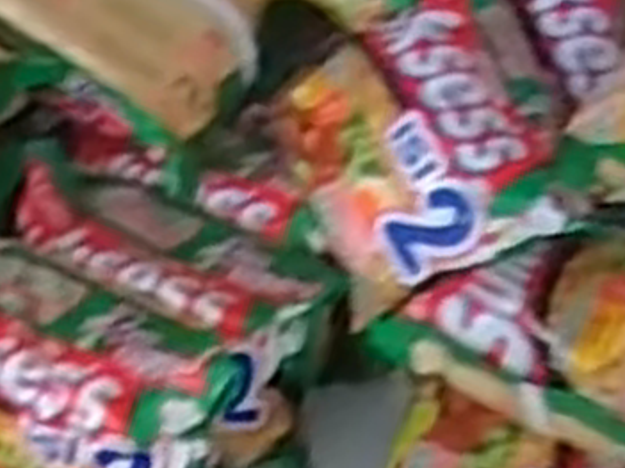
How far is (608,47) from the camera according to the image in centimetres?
60.4

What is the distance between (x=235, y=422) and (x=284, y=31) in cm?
23.7

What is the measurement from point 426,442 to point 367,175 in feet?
0.368

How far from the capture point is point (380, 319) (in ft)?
1.931

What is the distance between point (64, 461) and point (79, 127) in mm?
168

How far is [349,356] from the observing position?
2.171ft

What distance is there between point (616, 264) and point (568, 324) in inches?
1.67

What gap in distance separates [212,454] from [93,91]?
16.3 centimetres

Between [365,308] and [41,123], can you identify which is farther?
[41,123]

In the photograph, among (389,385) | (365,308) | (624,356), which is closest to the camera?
(624,356)

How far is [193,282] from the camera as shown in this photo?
58.6 cm

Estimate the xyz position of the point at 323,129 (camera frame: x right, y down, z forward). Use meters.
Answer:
(0.005, -0.045, 0.613)

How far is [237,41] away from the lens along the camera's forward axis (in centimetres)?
63.8

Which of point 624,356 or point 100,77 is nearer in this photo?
point 624,356

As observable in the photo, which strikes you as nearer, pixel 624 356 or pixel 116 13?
pixel 624 356

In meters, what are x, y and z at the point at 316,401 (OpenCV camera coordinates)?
(0.002, 0.077, 0.655)

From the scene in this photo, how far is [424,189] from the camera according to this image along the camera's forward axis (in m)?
0.579

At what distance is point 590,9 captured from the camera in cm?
61.3

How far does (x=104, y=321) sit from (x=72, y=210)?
0.062m

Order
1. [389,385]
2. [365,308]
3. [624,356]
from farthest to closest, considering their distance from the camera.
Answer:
[389,385], [365,308], [624,356]

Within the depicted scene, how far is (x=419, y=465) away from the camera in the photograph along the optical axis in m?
0.568

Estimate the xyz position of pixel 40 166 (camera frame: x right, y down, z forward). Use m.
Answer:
(-0.115, -0.029, 0.622)

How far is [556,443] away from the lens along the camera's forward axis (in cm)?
57.0
